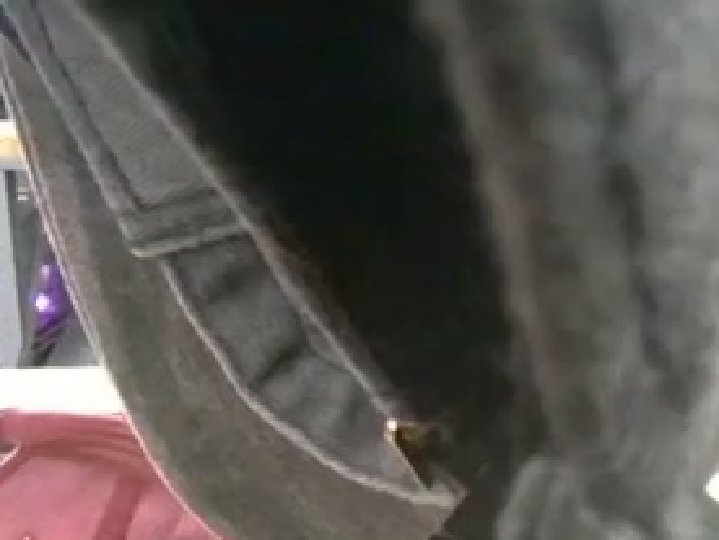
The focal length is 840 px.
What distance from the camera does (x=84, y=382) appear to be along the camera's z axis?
2.349 feet

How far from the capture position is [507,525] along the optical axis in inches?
2.85

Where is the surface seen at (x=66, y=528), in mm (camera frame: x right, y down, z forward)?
(-158, 142, 483)

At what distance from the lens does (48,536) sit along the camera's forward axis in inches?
18.82

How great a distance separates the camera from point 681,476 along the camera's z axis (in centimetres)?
7.2

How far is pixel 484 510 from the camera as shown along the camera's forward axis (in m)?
0.078

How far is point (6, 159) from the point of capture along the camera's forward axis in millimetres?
1755

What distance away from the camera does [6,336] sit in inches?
79.94

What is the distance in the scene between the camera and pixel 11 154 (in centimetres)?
175.9
